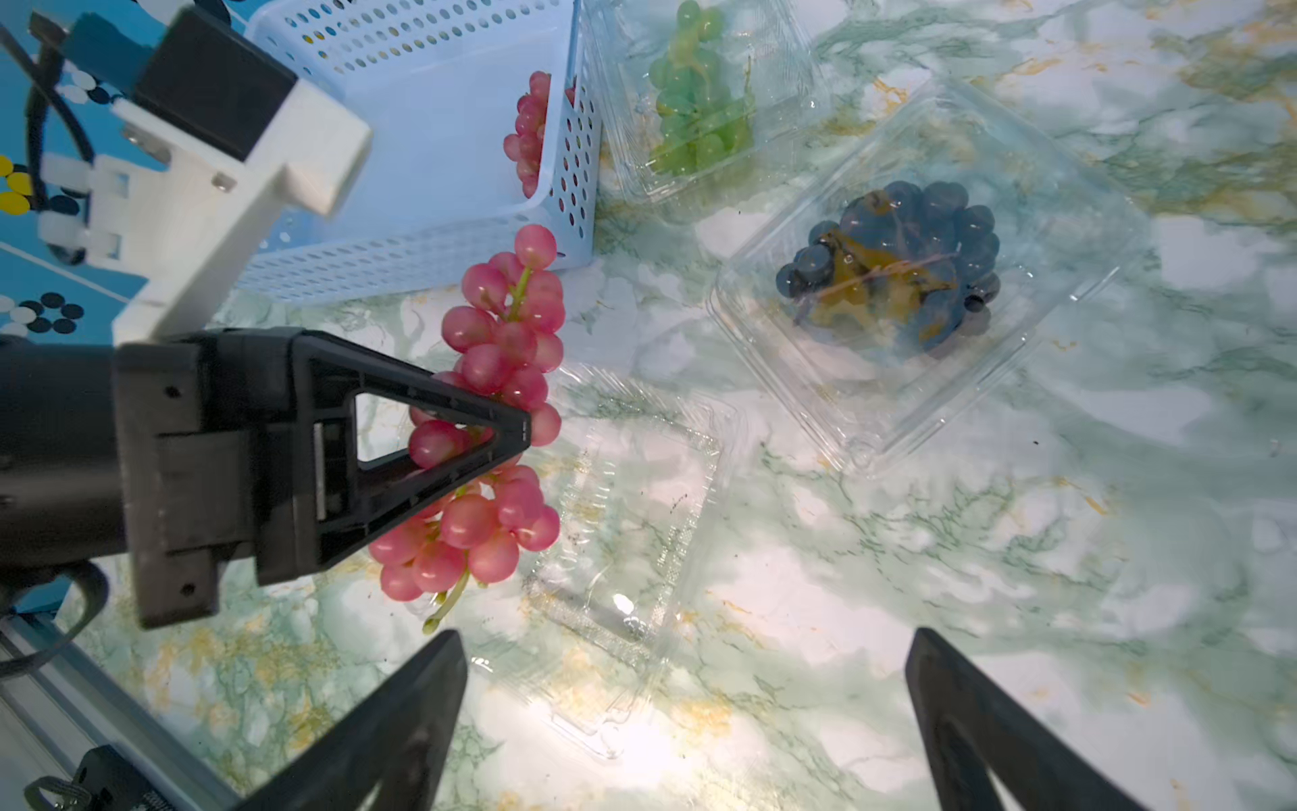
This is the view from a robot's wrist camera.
Determine the physical width of the container near (880, 350). (Unit: cm)
22.3 centimeters.
Would you say the container near (880, 350) or the basket near (429, 65) is farther from the camera?
The basket.
